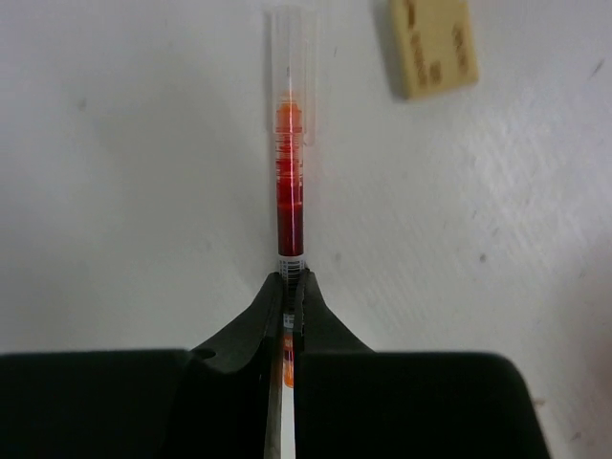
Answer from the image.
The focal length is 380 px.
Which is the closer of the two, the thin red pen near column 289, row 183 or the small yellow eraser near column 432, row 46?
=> The small yellow eraser.
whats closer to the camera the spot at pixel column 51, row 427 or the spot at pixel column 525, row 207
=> The spot at pixel column 51, row 427.
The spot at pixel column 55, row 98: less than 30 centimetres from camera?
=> Yep.
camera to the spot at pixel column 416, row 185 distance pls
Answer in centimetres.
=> 13.8 centimetres.
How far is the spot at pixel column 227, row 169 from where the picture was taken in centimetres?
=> 14.3 centimetres.
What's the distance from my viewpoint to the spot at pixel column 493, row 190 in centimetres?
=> 13.5 centimetres.
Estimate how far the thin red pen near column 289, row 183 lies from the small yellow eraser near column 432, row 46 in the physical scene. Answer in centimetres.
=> 6.4 centimetres.
